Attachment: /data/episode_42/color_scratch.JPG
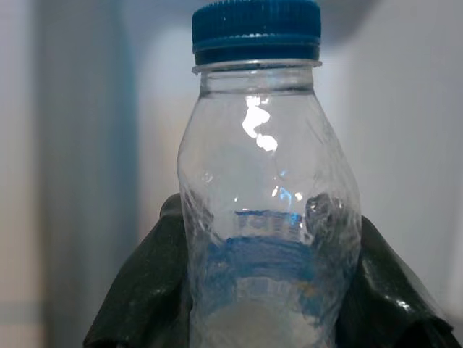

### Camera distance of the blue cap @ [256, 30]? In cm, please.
5.7 centimeters

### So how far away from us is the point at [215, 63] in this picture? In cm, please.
6.4 centimeters

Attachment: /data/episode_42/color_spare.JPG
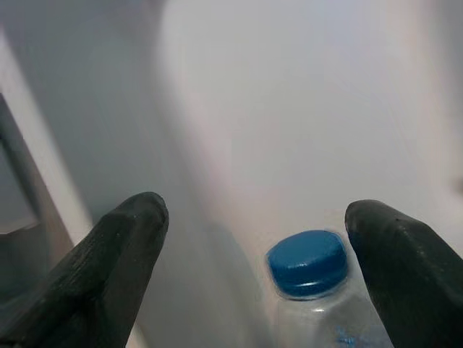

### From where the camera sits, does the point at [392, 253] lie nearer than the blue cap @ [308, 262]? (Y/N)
Y

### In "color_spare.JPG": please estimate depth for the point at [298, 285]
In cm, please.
9.5 centimeters

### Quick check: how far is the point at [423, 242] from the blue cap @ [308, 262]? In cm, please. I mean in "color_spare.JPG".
3.7 centimeters

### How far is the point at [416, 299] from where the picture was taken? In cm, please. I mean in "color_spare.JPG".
6.6 centimeters

